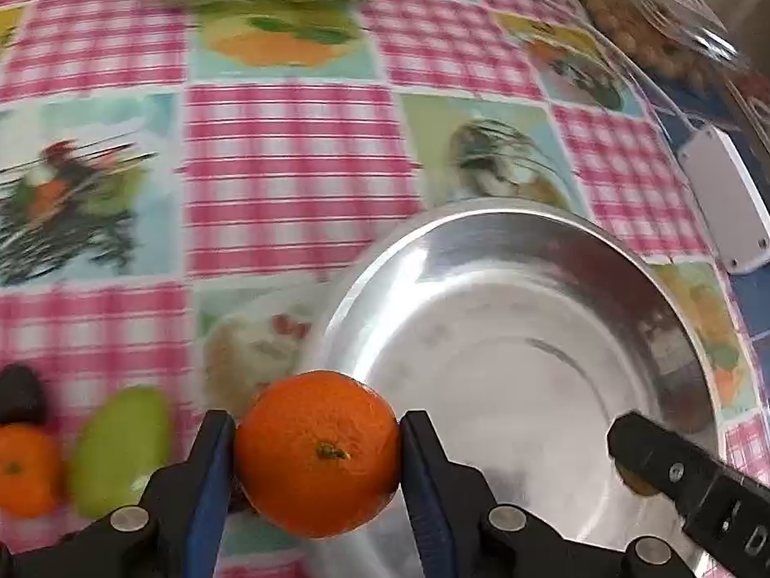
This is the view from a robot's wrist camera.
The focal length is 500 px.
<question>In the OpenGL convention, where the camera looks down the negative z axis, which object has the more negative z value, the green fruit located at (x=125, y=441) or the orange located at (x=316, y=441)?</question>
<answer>The green fruit.</answer>
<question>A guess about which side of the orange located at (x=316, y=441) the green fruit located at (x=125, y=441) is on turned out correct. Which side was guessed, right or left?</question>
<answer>Left.</answer>
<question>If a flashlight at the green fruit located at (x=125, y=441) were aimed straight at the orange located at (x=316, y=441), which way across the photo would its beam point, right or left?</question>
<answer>Right.</answer>
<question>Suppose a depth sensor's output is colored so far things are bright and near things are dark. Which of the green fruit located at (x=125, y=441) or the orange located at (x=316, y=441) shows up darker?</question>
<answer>The orange.</answer>
